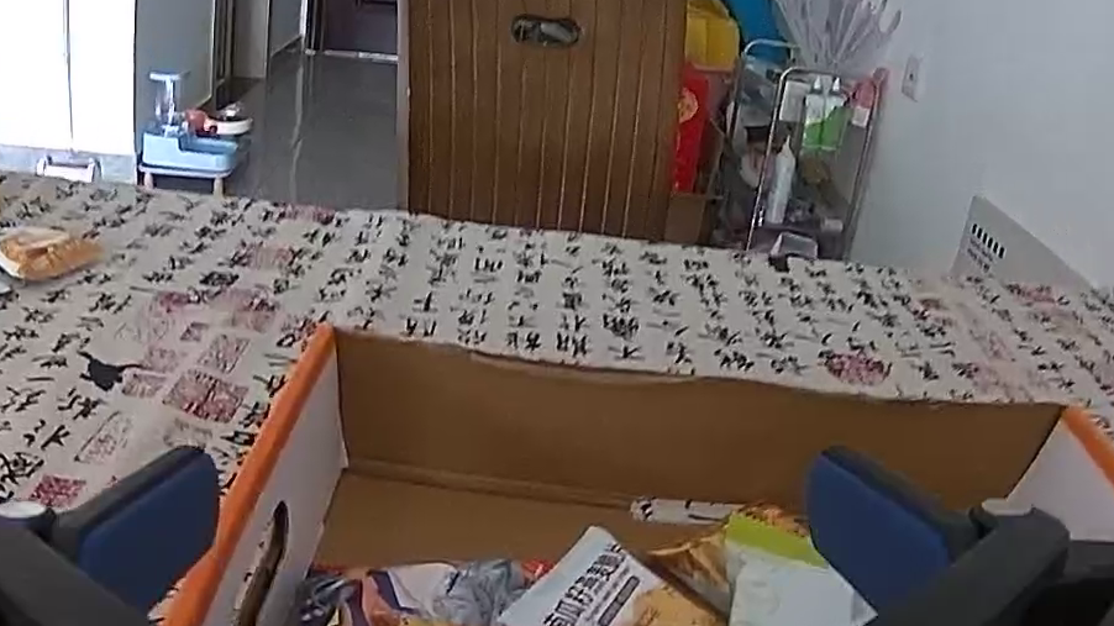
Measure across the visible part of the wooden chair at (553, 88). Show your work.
True size ≈ 37.6 cm
Edges: (398, 74), (679, 101)
Size in pixels = sqrt((679 - 398)^2 + (101 - 74)^2) = 282 px
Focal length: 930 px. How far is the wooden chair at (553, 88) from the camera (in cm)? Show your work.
Depth = focal length * true size / size in pixels = 930 * 37.6 / 282 = 124.0 cm
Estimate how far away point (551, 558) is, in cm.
34.3
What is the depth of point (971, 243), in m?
1.504
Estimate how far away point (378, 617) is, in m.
0.253
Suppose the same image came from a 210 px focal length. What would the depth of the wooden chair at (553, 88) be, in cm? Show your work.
Depth = focal length * true size / size in pixels = 210 * 37.6 / 282 = 28.0 cm
